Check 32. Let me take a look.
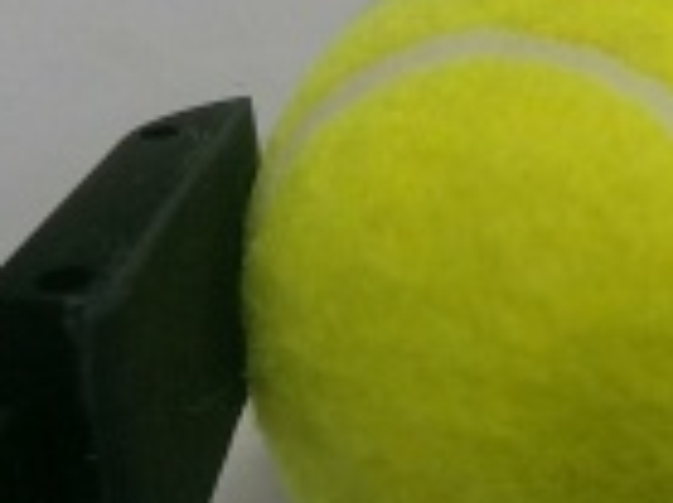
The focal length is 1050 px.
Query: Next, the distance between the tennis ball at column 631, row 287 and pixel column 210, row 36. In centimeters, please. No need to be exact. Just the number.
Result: 10
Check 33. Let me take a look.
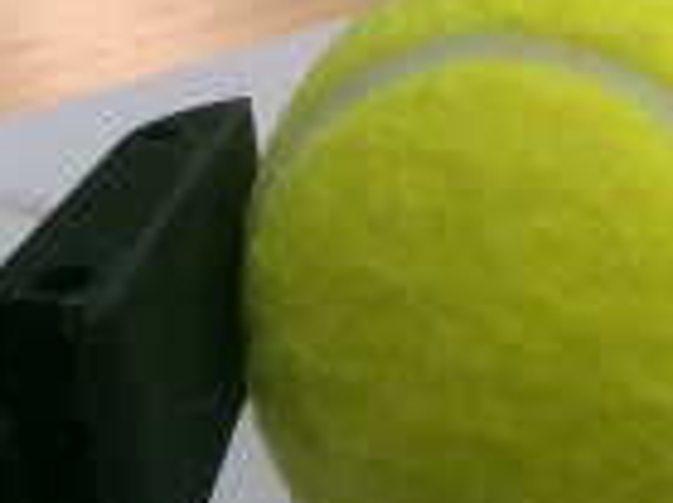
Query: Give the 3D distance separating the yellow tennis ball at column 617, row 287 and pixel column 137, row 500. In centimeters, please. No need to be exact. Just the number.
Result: 4
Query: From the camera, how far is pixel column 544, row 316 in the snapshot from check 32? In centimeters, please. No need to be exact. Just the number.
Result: 8
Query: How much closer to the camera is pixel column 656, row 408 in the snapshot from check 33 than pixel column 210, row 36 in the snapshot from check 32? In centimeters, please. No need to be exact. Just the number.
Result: 9
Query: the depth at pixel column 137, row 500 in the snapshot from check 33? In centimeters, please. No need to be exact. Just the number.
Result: 8
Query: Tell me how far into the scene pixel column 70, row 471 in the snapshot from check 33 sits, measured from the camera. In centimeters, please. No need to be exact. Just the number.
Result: 8
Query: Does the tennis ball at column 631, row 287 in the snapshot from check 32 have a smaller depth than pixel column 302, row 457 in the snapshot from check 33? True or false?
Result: true
